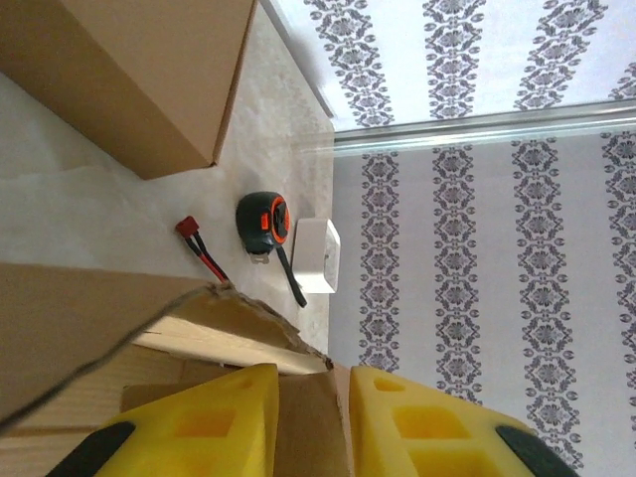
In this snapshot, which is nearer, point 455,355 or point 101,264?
point 101,264

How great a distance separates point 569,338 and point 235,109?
23.51 inches

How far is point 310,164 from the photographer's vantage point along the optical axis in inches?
22.71

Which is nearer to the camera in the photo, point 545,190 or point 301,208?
point 301,208

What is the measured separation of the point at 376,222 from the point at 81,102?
1.968ft

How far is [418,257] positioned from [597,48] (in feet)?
1.279

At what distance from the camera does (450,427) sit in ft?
0.222

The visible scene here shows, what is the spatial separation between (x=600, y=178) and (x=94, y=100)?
2.396 feet

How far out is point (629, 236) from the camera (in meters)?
0.604

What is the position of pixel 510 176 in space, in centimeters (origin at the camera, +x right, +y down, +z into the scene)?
(34.7, -11.4, 67.9)

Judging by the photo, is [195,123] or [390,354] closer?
[195,123]

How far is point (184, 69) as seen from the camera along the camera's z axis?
0.210m

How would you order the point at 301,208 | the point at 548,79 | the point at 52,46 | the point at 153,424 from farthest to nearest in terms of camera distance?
the point at 548,79, the point at 301,208, the point at 52,46, the point at 153,424

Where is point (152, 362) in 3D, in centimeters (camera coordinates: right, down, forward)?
(-10.3, 7.8, 25.1)

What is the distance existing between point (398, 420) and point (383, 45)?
553 mm

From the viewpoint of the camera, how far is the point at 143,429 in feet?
0.203

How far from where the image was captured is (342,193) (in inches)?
30.33

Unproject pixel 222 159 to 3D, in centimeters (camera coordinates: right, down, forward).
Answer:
(-7.8, -7.2, 34.2)

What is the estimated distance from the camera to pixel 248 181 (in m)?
0.389

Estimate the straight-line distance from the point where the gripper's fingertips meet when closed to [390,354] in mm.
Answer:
627

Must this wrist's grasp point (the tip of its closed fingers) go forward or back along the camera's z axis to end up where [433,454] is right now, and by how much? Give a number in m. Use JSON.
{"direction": "back", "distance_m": 0.036}

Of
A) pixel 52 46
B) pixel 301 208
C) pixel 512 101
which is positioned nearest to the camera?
pixel 52 46

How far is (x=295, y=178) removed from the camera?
0.515m

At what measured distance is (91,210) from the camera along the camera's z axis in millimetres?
213

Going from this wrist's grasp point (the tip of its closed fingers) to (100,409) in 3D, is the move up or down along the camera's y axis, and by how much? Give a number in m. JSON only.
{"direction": "down", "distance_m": 0.059}

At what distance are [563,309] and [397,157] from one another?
38.2cm

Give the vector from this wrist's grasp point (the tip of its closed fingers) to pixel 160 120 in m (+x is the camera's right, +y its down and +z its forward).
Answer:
(-0.078, -0.096, 0.106)
